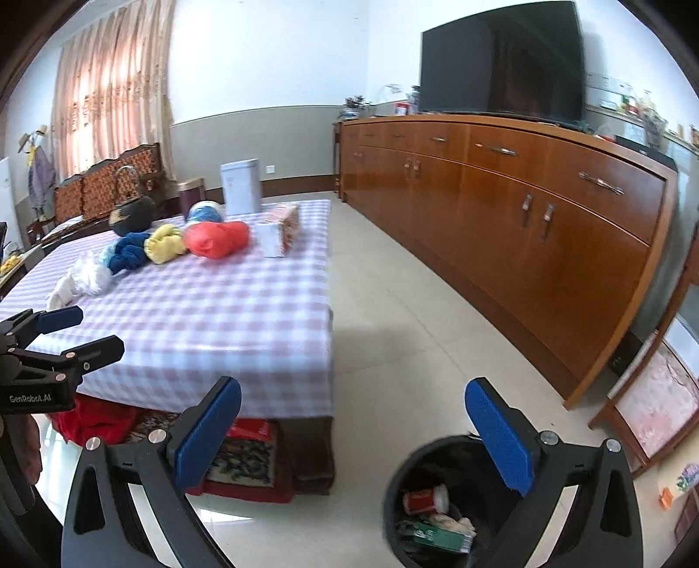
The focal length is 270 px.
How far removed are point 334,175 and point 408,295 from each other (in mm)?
2113

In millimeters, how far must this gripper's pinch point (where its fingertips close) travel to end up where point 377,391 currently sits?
631

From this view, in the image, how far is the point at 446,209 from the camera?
42.52 inches

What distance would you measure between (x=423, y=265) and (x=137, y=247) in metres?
1.251

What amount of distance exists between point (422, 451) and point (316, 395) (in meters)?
0.219

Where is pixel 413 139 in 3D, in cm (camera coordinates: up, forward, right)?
(82.4, 115.9, 30.9)

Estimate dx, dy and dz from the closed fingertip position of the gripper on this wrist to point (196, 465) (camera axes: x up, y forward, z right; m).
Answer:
(-0.016, -0.066, -0.051)

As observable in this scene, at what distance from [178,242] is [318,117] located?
101.97 inches

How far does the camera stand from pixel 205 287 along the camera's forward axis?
302 mm

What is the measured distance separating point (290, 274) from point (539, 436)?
306 millimetres

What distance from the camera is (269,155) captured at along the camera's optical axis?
7.710ft

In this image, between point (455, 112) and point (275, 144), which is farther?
point (275, 144)

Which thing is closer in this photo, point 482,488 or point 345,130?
point 482,488

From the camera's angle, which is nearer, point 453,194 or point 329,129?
point 453,194

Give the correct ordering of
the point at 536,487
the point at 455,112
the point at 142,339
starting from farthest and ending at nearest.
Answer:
the point at 455,112 → the point at 142,339 → the point at 536,487

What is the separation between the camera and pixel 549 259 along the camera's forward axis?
2.127ft

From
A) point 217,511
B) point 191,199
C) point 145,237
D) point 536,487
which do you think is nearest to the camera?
point 536,487

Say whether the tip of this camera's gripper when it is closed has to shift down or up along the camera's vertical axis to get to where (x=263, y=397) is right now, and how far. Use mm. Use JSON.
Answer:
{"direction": "down", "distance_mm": 56}

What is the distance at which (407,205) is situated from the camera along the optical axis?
1380mm

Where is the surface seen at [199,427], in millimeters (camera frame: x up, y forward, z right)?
(-41, 70, -50)

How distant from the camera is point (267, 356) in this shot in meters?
0.217

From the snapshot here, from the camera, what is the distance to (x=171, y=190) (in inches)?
83.67

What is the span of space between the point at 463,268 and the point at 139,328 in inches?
43.54

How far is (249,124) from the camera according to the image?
2.090m

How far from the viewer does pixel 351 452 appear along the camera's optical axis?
0.563 m

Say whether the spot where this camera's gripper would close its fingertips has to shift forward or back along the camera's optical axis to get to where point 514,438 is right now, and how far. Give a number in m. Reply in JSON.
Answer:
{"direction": "back", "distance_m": 0.064}

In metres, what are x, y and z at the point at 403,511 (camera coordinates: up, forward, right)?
(-0.425, 0.415, 0.102)
